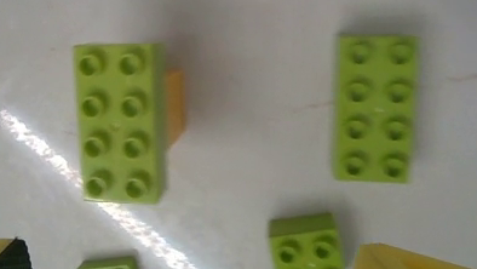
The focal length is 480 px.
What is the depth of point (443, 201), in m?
0.220
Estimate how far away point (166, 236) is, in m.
0.251
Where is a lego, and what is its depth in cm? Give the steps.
Location: (378, 106)
Endpoints: (372, 181), (379, 34)
Span in the image = sqrt((379 - 372)**2 + (181 - 34)**2) = 147 px
True span ~ 6.3 cm
Distance from the camera = focal length * true span / span in the image = 480 * 6.3 / 147 = 20.6 cm
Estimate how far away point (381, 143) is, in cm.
20.3
